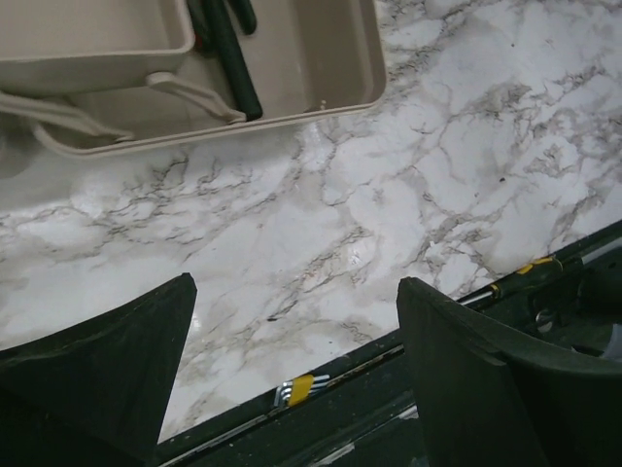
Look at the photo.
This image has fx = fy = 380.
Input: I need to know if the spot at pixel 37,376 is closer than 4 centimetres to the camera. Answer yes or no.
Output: no
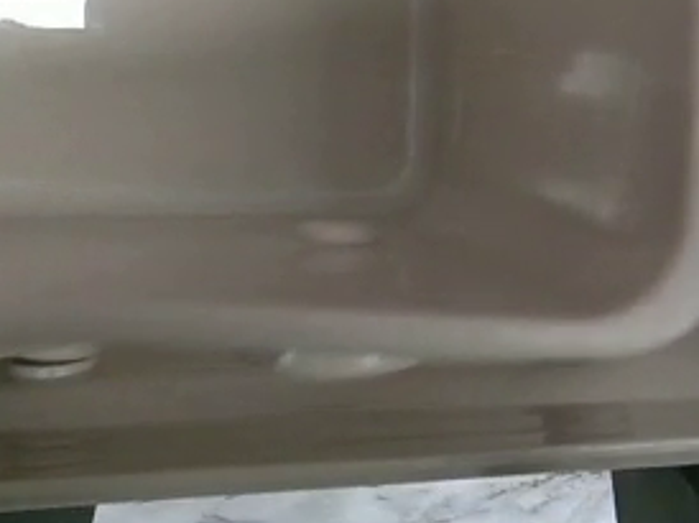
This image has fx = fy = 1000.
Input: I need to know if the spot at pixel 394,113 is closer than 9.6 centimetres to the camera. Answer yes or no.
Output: no
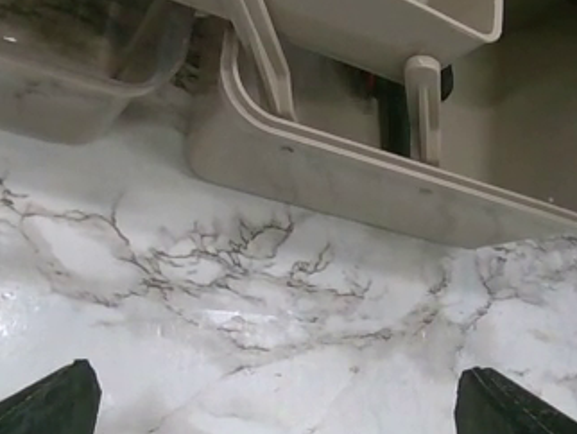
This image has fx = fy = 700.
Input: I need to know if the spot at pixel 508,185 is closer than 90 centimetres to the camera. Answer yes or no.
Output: yes
